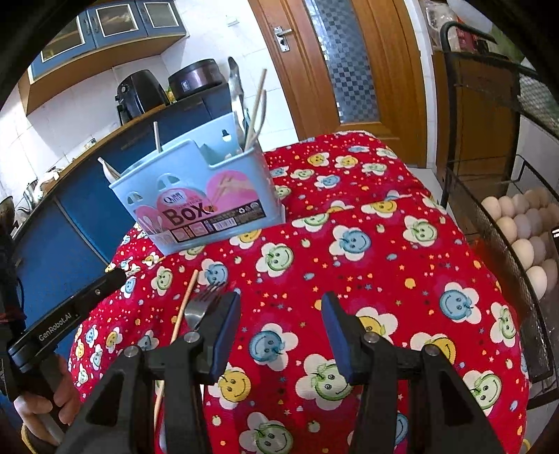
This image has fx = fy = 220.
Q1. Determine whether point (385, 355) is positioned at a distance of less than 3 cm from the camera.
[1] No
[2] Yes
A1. [1] No

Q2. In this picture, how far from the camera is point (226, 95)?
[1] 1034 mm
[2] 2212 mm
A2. [1] 1034 mm

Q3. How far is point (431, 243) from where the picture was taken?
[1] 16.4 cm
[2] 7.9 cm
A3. [1] 16.4 cm

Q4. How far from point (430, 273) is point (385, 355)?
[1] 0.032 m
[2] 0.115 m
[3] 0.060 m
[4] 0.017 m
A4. [2] 0.115 m

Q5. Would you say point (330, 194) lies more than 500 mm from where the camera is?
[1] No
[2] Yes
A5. [1] No

